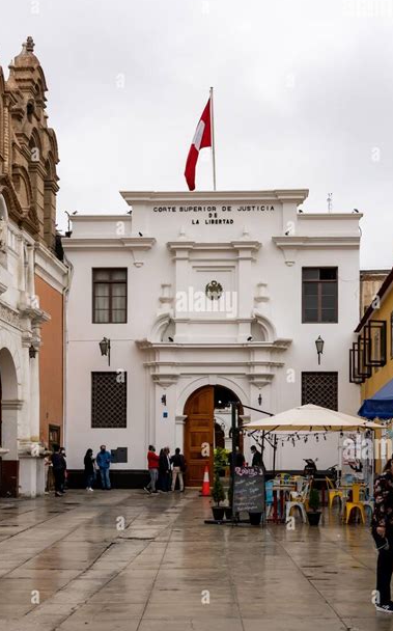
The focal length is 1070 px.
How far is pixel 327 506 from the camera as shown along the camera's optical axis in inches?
1015

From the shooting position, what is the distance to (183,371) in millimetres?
33611

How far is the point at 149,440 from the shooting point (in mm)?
33406

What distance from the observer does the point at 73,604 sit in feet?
35.5

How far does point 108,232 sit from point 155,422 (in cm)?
626

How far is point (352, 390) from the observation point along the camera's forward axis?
33586 mm

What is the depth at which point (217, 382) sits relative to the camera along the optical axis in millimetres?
33566

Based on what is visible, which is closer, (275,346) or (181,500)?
(181,500)

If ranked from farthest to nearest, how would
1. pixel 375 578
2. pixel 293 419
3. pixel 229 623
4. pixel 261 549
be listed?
pixel 293 419 → pixel 261 549 → pixel 375 578 → pixel 229 623

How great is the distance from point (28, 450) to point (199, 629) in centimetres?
1883

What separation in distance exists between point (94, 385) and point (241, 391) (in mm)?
4625

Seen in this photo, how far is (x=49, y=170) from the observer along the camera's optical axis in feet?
107

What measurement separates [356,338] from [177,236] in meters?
6.49

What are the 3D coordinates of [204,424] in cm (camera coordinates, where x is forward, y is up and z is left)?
(3352, -342, -26)

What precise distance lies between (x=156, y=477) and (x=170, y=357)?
414cm

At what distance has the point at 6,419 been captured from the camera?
27233 millimetres

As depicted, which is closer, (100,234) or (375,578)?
(375,578)

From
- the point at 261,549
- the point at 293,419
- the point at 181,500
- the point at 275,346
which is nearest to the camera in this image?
the point at 261,549

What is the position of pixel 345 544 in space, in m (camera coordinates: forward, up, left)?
(16.81, -3.60, -2.35)

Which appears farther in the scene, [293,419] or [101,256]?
[101,256]

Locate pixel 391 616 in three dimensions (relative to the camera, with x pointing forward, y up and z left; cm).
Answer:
(1002, -283, -183)

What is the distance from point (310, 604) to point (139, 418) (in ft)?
75.4

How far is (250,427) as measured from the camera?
20419 mm
